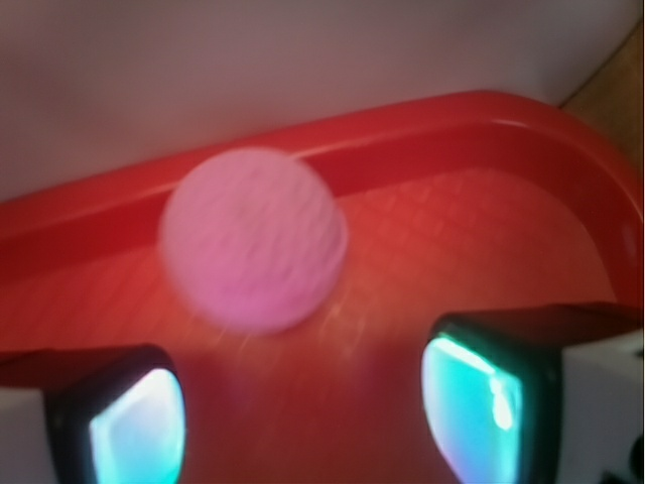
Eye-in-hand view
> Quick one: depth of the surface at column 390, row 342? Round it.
9 cm
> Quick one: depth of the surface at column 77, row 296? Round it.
9 cm
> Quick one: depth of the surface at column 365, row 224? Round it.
10 cm
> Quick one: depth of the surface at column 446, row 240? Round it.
10 cm
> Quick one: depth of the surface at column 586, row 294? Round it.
9 cm
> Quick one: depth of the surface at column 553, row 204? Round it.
10 cm
